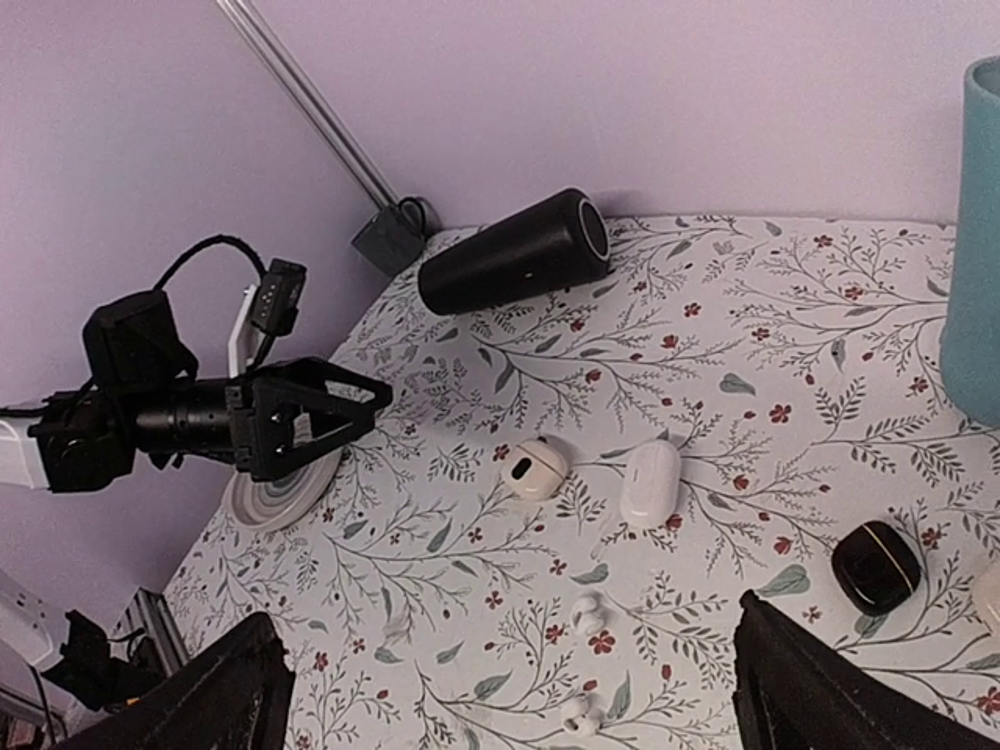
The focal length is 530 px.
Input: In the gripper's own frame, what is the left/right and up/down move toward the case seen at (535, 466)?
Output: right by 1.0 in, down by 5.9 in
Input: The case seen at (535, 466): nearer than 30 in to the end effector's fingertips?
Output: yep
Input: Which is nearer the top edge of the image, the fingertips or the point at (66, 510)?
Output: the point at (66, 510)
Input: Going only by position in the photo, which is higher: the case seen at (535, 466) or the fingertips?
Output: the case seen at (535, 466)
